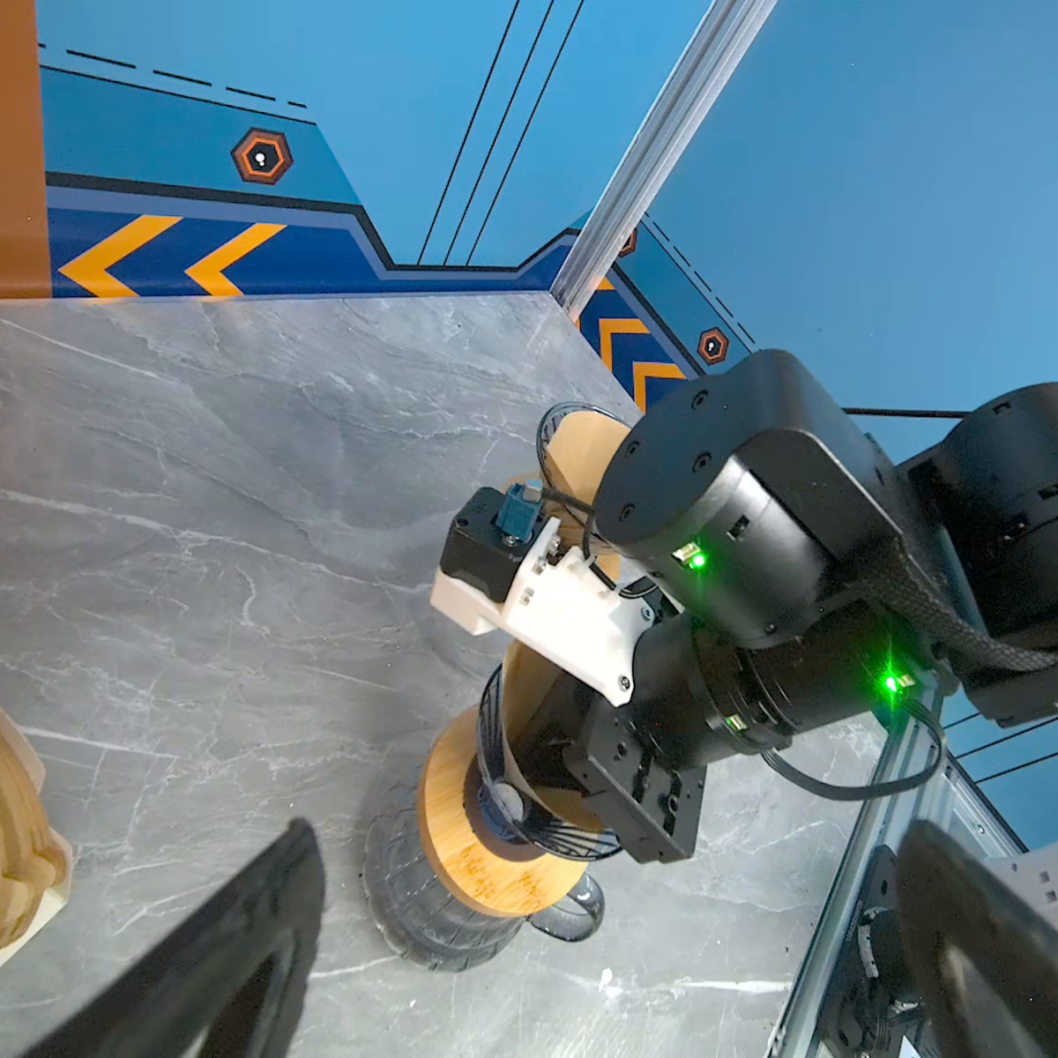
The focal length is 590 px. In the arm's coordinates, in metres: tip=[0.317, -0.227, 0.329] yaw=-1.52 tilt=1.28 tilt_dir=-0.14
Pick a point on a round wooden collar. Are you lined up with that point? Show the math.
Round wooden collar: at (470, 856)
Where the gripper would land if it went straight down: (250, 1042)
Gap right in the image ≈ 0.057 m
Gap up in the image ≈ 0.058 m
Image right, in the arm's axes = (cos(yaw), sin(yaw)) = (cos(-1.52), sin(-1.52)) = (0.051, -0.999)
Image up, in the arm's axes = (-sin(yaw), cos(yaw)) = (0.999, 0.051)
Move = gap right * image right + gap up * image up = 0.057 * (0.051, -0.999) + 0.058 * (0.999, 0.051) = (0.061, -0.054) m
New position = tip + move = (0.317, -0.227) + (0.061, -0.054) = (0.378, -0.281) m
Length of the move = sqrt(0.061^2 + (-0.054)^2) = 0.081 m
Lined up (within 0.02 m)? 0.081 >= 0.02, so no
